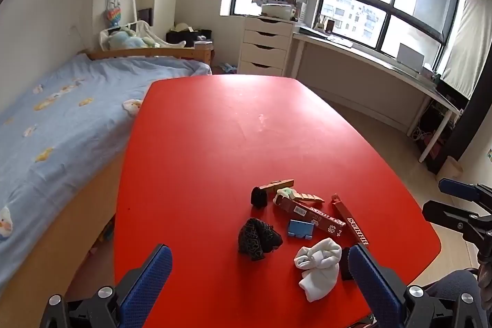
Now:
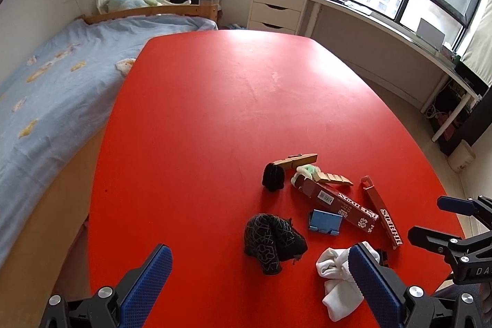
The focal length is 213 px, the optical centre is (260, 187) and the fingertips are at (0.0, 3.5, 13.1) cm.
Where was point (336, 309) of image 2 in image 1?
[311, 291]
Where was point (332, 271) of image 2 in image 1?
[306, 262]
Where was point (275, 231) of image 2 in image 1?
[258, 230]
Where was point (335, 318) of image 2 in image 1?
[311, 299]
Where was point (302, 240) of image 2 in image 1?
[279, 236]
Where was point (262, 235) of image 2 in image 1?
[249, 232]
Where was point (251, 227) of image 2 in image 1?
[242, 230]
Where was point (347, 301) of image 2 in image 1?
[319, 284]
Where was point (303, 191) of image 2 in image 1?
[282, 207]
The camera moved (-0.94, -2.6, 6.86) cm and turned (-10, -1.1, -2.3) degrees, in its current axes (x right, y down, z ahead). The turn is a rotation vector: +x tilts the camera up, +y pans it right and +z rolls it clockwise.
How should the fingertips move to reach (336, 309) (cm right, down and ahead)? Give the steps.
In image 1: (311, 291)
Lens distortion: too large to triangulate
Estimated depth ≈ 14.1 cm
Right of the camera ≈ 6.0 cm
Down from the camera ≈ 9.7 cm
From the fingertips = (right, down, depth) - fingertips = (6.0, 9.7, 14.1) - (0.0, 3.5, 13.1) = (6.0, 6.2, 1.0) cm
Is that point where the fingertips would close? no
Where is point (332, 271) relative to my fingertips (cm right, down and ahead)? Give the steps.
In image 1: (306, 262)
Lens distortion: noticeable, but triangulation still works here
Without the rotation = (306, 262) rotated by (10, 1.1, 2.3) degrees = (306, 224)
Shift in y = 224 - 271 = -47 px
Pixels from centre = 224 - 187 = 37 px
Depth = (focal length · move down - pixels from centre · move ahead) / shift = (213 · (-2.6) - 37 · 6.86) / (-47) = (-553.8 - 253.82) / (-47) = -807.62 / (-47) = 17.2 cm
Right of the camera ≈ 6.4 cm
Down from the camera ≈ 7.5 cm
From the fingertips = (right, down, depth) - fingertips = (6.4, 7.5, 17.2) - (0.0, 3.5, 13.1) = (6.4, 4.0, 4.1) cm
Is that point where the fingertips would close? no
